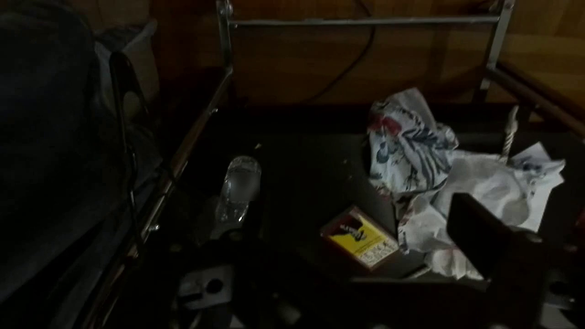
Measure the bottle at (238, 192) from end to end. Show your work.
Actual size ≈ 13.8 cm
Edges: (230, 224), (249, 156)
Size in the image = √((249 − 230)² + (224 − 156)²) = 71 px
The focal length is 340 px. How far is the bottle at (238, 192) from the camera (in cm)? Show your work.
Depth = focal length × actual size / size in the image = 340 × 13.8 / 71 = 66.1 cm
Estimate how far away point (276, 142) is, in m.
0.641
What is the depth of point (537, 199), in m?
0.640
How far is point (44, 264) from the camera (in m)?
0.278
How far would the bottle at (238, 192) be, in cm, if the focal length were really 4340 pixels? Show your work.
Depth = focal length × actual size / size in the image = 4340 × 13.8 / 71 = 843.5 cm
